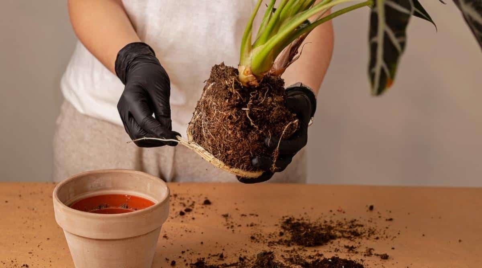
1. need width of the black rubber glove seen at (144, 95)
That'd be about 80 millimetres.
2. Which of the thin white root seen at (207, 156) and the clay pot rim is the physically bigger object?
The thin white root.
3. depth of the thin white root seen at (207, 156)
Roughly 1073 millimetres from the viewpoint.
4. Is the gray trousers nearer the camera than the black rubber glove seen at (144, 95), or is it the reverse?
The black rubber glove is nearer.
